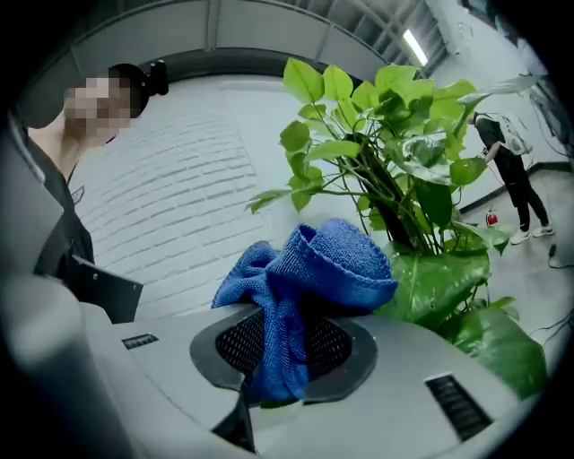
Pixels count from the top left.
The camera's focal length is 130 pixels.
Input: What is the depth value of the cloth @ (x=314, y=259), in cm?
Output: 7.5 cm
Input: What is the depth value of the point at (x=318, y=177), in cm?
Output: 52.0 cm
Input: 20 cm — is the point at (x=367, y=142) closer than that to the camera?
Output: no
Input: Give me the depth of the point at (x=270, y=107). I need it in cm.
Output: 90.8 cm
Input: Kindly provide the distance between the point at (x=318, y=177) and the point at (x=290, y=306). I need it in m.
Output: 0.524 m
